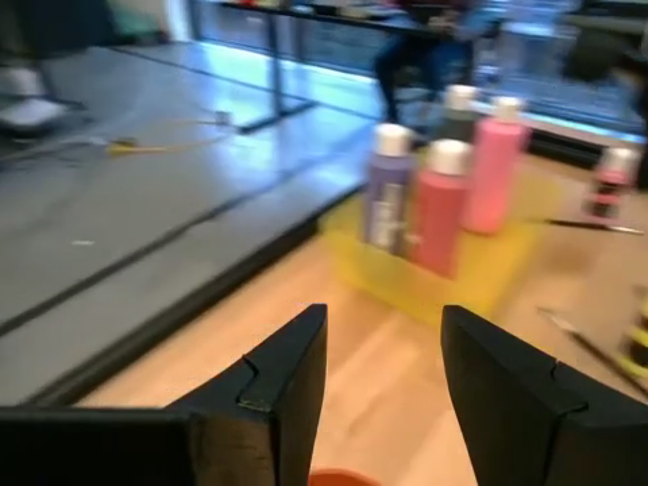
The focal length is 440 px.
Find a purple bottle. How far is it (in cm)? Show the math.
Location: (390, 166)
Edges: (367, 185), (406, 190)
Size in pixels = sqrt((406 - 367)**2 + (190 - 185)**2) = 39 px
Physical size ~ 3.7 cm
Depth = focal length * physical size / size in pixels = 440 * 3.7 / 39 = 41.7 cm
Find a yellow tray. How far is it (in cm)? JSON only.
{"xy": [407, 285], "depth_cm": 41.5}
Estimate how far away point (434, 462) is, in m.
0.32
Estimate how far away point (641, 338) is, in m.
0.37
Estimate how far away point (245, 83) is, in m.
3.74
